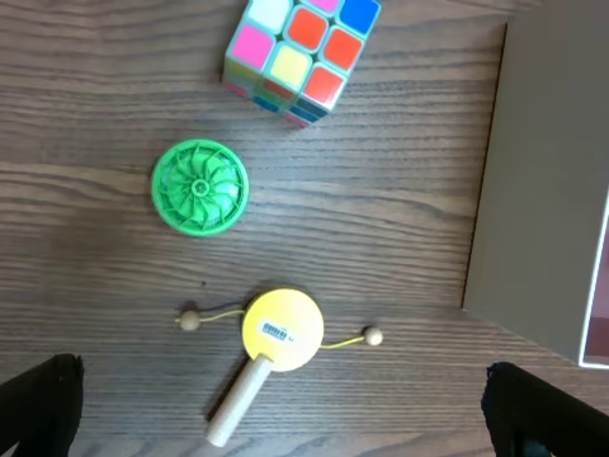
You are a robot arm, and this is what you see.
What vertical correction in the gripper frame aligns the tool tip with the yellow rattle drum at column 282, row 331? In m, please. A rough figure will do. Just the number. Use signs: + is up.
-0.09
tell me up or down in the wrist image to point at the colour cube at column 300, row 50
up
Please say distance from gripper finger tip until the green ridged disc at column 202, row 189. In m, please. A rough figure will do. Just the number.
0.14
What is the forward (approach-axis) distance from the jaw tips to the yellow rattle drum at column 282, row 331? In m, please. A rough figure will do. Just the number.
0.12
